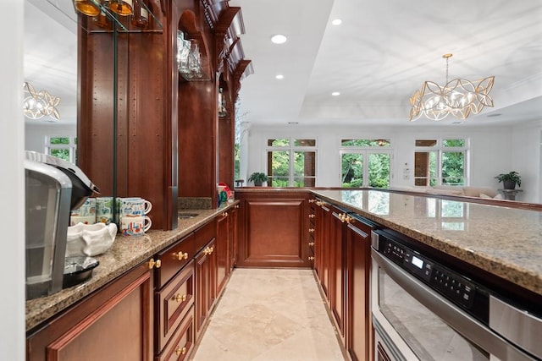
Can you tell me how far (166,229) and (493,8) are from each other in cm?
392

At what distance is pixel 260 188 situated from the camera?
360 cm

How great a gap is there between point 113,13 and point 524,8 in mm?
4008

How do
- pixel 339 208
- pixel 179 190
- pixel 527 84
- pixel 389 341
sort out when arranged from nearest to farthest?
pixel 389 341, pixel 339 208, pixel 179 190, pixel 527 84

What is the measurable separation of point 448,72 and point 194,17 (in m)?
4.84

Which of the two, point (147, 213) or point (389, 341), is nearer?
point (389, 341)

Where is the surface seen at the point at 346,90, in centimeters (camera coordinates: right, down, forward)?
(159, -188, 628)

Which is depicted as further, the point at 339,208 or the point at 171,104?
the point at 339,208

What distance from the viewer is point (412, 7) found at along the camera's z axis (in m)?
3.10

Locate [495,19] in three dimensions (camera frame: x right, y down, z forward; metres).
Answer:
(2.53, -1.82, 3.38)

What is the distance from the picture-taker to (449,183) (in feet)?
28.7

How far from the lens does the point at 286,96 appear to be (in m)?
5.33

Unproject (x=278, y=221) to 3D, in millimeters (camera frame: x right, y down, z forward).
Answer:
(81, 456, 3367)

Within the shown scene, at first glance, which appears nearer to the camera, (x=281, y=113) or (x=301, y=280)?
(x=301, y=280)

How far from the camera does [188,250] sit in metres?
1.48

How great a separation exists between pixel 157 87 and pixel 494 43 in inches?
180

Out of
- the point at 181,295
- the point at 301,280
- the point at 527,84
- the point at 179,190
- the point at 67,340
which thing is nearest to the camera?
the point at 67,340

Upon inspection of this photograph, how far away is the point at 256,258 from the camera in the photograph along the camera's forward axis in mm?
3416

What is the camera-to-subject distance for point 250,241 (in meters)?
3.42

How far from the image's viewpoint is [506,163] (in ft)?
28.2

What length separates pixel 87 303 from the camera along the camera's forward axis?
71cm

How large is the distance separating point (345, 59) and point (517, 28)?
206cm

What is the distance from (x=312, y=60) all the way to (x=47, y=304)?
3.44 m
